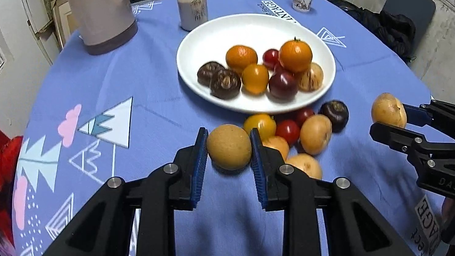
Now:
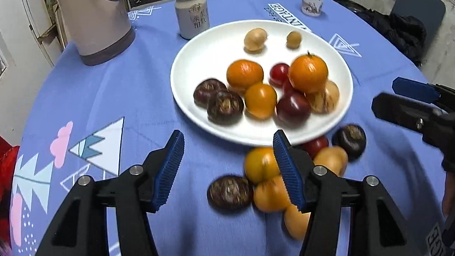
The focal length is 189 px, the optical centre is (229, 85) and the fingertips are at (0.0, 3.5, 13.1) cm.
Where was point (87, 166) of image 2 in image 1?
[97, 142]
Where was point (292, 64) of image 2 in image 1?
[281, 48]
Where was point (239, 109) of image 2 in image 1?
[237, 85]
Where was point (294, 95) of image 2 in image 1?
[283, 73]
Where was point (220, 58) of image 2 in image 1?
[219, 44]
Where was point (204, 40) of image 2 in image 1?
[206, 29]
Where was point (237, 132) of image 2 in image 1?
[236, 104]
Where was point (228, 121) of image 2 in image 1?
[228, 95]
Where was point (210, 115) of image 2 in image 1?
[212, 90]
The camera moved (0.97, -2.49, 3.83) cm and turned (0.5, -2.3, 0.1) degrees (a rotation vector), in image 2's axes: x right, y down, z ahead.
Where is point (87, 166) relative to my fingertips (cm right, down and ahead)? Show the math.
Match in image 1: (97, 142)
Lens distortion: too large to triangulate
Depth by eye: about 18.2 cm
Right of the camera: about -19.0 cm
Down from the camera: about 10.8 cm
Offset = (right, down, depth) - fingertips = (-19.0, 10.8, 18.2) - (0.0, 3.5, 13.1) = (-19.0, 7.3, 5.1) cm
Between the fingers? no
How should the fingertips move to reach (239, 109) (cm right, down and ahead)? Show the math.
Match in image 1: (237, 85)
Lens distortion: small
Without the rotation = (237, 85) rotated by (-0.5, 2.3, -0.1) degrees = (245, 87)
Disparity in y = 87 - 109 = -22 px
Pixels from centre = 87 - 85 = 2 px
Depth = (focal length * move down - pixels from centre * move ahead) / disparity = (189 * (-2.49) - 2 * 3.83) / (-22) = (-470.61 - 7.66) / (-22) = -478.27 / (-22) = 21.7 cm
Right of the camera = (x - centre x) * depth / focal length = (239 - 229) * 21.7 / 189 = 1.1 cm
Down from the camera = (y - centre y) * depth / focal length = (109 - 85) * 21.7 / 189 = 2.8 cm
Offset = (right, down, depth) - fingertips = (1.1, 2.8, 21.7) - (0.0, 3.5, 13.1) = (1.1, -0.7, 8.6) cm
Between the fingers? no
